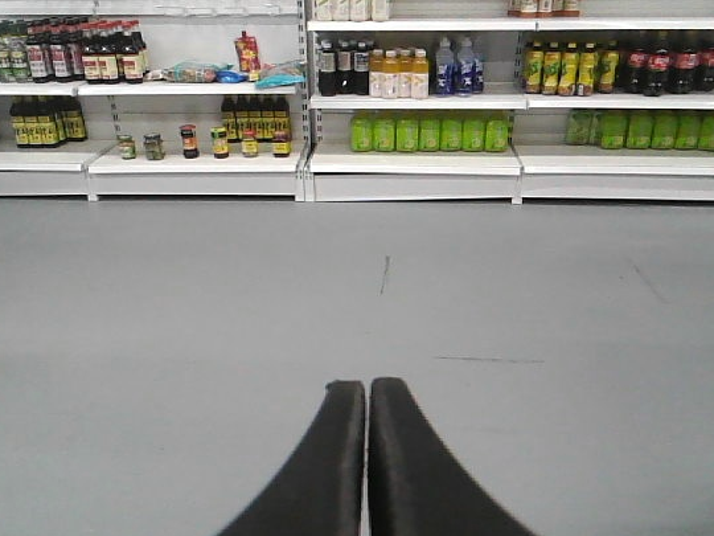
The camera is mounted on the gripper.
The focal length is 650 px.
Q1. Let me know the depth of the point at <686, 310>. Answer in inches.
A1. From the viewpoint of this photo, the point at <686, 310> is 78.2 inches away.

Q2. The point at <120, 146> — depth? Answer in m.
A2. The camera sees the point at <120, 146> at a depth of 2.875 metres.

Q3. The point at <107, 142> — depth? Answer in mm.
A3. The camera sees the point at <107, 142> at a depth of 3104 millimetres.

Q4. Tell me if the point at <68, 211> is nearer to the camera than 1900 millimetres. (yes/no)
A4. no

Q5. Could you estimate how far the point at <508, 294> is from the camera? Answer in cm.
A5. The point at <508, 294> lies at roughly 209.4 centimetres from the camera.

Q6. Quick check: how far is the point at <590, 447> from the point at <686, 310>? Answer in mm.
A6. The distance of the point at <590, 447> from the point at <686, 310> is about 761 millimetres.

